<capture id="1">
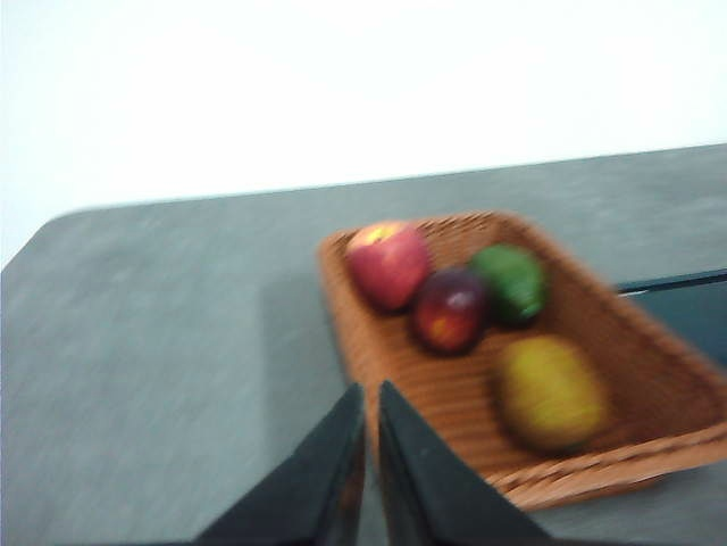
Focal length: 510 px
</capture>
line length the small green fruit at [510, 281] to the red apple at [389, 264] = 9.3 centimeters
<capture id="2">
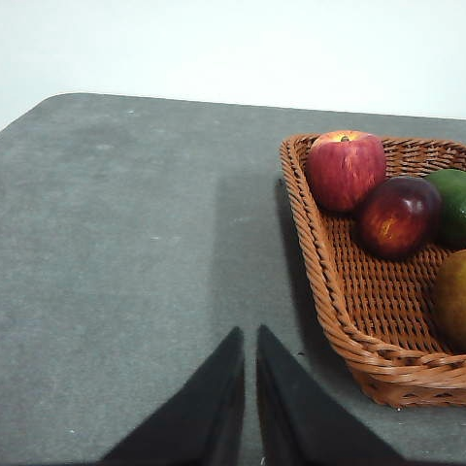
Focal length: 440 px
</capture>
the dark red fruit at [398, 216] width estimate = 6.9 centimeters
